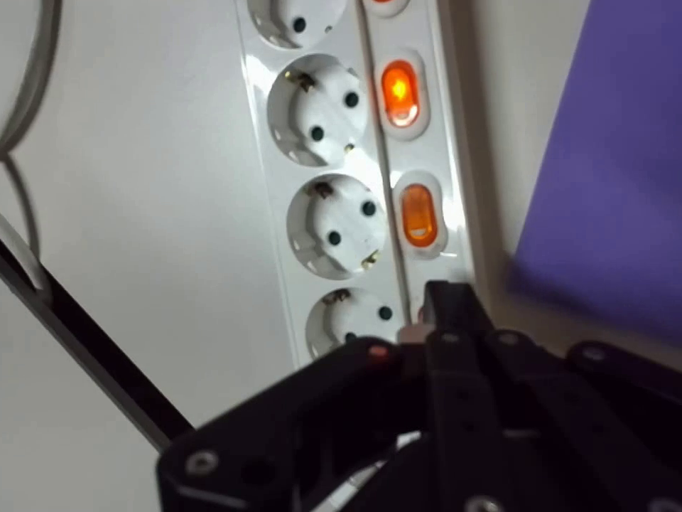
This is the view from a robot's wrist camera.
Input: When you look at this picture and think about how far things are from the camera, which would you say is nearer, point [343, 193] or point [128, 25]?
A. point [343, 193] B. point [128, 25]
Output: A. point [343, 193]
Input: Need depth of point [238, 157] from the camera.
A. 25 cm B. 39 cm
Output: A. 25 cm
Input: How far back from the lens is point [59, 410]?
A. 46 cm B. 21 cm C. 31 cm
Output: C. 31 cm
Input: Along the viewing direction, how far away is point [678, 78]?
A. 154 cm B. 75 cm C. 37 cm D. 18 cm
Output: D. 18 cm
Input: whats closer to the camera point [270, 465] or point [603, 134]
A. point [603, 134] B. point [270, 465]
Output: B. point [270, 465]
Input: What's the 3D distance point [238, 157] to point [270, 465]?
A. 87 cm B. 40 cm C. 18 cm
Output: C. 18 cm
